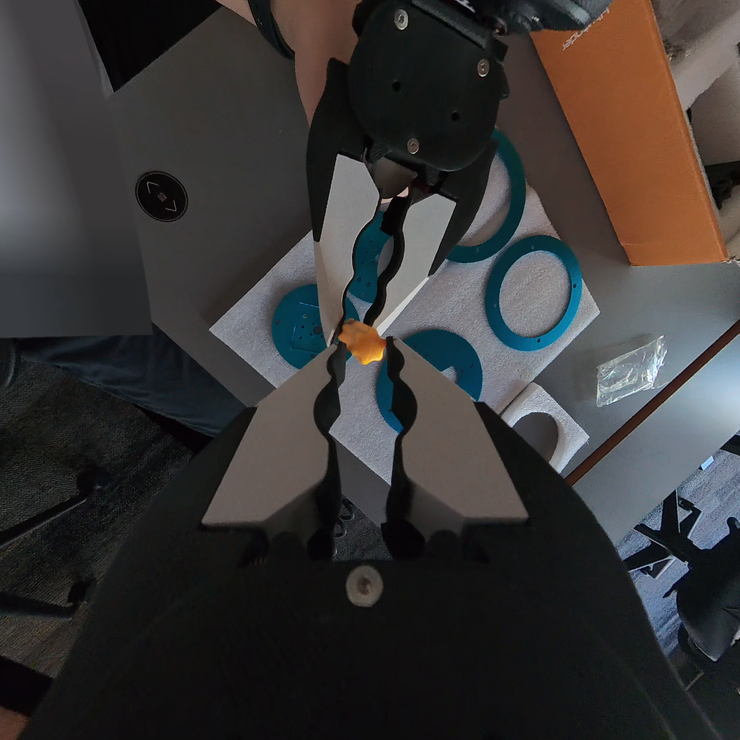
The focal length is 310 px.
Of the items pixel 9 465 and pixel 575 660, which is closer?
pixel 575 660

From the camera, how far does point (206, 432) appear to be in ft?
1.51

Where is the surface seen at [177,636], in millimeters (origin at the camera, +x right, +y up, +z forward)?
(-28, -39, 45)

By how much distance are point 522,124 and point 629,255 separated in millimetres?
191

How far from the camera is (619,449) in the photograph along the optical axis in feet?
1.41

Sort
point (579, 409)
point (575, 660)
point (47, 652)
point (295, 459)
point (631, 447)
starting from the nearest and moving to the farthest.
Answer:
point (575, 660), point (295, 459), point (579, 409), point (631, 447), point (47, 652)

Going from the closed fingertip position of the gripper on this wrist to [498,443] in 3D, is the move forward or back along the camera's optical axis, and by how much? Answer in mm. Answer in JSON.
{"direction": "back", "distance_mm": 72}

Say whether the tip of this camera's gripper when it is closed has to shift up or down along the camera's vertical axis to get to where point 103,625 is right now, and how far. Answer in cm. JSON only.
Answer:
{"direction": "down", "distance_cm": 5.4}

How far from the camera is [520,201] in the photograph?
303 mm

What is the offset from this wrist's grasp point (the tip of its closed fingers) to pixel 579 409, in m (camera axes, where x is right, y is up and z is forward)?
(0.267, -0.063, 0.240)

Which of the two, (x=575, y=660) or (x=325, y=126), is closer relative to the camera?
(x=575, y=660)

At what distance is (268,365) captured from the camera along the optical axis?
284 millimetres

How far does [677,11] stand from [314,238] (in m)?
0.41

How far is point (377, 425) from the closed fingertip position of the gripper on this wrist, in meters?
0.19

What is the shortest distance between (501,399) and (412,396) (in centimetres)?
29.3

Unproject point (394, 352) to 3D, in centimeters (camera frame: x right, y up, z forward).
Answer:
(1.0, 0.7, 12.3)

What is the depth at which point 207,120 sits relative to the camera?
234 mm

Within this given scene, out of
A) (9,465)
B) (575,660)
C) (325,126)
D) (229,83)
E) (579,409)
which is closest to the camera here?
(575,660)

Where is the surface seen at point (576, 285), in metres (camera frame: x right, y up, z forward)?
(0.228, 0.094, 0.342)

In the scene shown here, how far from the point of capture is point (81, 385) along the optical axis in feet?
2.86

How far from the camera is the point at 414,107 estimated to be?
14.0 cm

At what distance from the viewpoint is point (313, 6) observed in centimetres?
16.2

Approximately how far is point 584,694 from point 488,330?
319 mm

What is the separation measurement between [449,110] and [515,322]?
0.24 meters

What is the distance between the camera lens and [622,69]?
0.24 meters

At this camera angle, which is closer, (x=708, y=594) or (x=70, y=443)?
(x=70, y=443)
